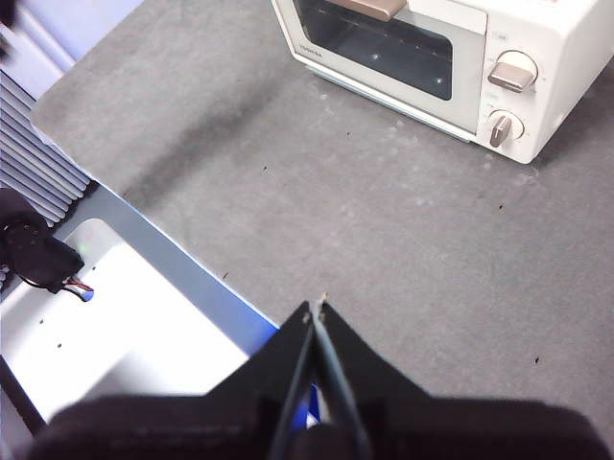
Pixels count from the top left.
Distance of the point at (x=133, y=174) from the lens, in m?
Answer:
Its depth is about 0.64 meters.
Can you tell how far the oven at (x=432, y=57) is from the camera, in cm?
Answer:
It's 44 centimeters away.
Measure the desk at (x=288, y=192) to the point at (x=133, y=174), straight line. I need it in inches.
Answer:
Approximately 10 inches.
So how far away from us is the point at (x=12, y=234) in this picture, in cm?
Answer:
The point at (x=12, y=234) sits about 48 centimeters away.
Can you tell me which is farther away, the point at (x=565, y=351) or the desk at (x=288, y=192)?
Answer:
The desk at (x=288, y=192), I'd say.
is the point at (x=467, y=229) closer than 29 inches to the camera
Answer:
Yes
